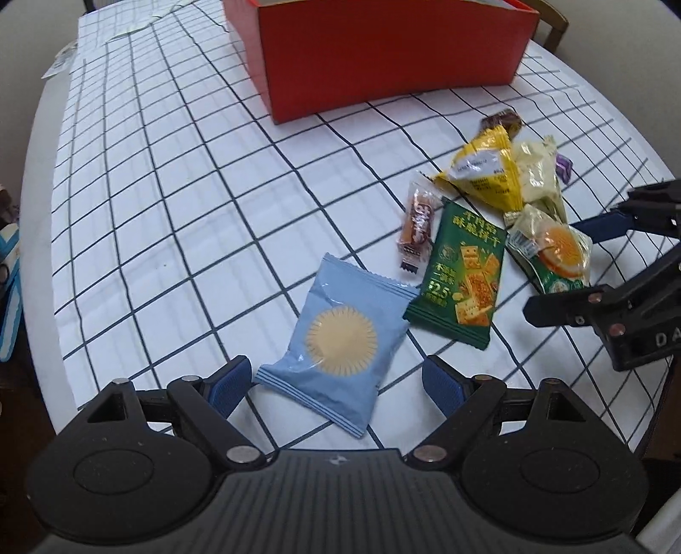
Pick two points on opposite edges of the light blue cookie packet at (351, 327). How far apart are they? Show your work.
Real span: about 8.4 cm
Opposite edges: (308, 407), (380, 275)
Span in the image = sqrt((380 - 308)^2 + (407 - 275)^2) = 150 px
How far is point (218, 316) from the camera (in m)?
0.180
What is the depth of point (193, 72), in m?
0.286
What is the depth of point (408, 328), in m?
0.176
